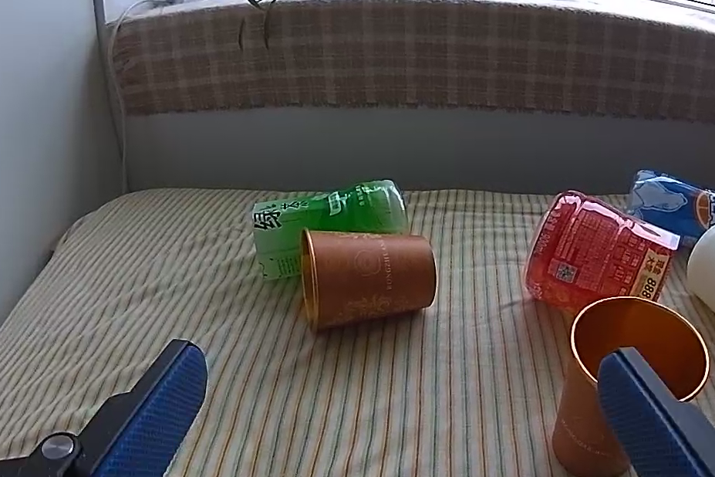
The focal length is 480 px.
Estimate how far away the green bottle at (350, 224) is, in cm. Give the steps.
Real size ≈ 11.5 cm
Endpoints: (254, 243), (406, 214)
Size in pixels = √((406 - 254)² + (243 - 214)²) = 155 px
Depth = focal length · real size / size in pixels = 480 · 11.5 / 155 = 35.6 cm
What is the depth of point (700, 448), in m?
0.064
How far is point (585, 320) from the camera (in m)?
0.220
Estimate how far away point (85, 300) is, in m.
0.335
